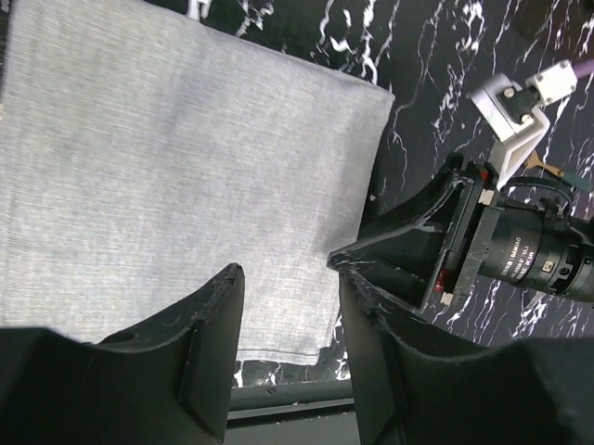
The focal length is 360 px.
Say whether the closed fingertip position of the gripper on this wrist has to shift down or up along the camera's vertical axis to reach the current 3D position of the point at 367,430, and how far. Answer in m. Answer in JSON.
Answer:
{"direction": "down", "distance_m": 0.036}

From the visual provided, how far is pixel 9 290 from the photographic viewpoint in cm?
22.4

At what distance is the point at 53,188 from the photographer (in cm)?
22.0

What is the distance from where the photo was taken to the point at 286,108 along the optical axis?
0.895 feet

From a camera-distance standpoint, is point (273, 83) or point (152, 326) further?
point (273, 83)

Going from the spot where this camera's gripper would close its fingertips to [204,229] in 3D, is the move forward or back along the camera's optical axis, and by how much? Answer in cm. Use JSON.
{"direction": "forward", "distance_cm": 12.2}

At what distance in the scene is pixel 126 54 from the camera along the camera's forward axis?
0.218 m

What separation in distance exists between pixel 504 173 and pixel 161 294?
0.826 feet

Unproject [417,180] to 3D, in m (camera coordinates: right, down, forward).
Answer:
(0.117, -0.045, 0.355)

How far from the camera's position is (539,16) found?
1.212 feet

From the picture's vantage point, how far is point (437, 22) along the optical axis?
1.030 ft

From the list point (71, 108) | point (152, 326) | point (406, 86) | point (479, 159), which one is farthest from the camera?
point (479, 159)

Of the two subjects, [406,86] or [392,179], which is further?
[392,179]

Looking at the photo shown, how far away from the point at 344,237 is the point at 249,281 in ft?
0.311

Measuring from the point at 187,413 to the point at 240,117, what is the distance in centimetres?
22.2

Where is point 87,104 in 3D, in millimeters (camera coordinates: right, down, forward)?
(-127, -73, 216)

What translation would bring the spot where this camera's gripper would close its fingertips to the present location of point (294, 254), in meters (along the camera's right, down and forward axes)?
(-0.001, 0.005, 0.164)

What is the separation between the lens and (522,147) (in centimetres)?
22.2

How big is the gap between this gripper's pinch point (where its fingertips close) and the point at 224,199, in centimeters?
13.9

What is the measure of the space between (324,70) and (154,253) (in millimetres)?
188

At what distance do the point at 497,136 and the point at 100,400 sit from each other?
0.814 feet

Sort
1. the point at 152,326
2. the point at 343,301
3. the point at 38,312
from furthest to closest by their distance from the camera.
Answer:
the point at 38,312, the point at 343,301, the point at 152,326

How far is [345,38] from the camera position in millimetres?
280

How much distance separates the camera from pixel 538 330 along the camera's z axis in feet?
1.844

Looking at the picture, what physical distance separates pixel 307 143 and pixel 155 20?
13.2 centimetres

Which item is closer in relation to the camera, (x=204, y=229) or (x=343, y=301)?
(x=343, y=301)

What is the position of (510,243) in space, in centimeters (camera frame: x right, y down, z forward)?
(14.0, 1.1, 23.7)
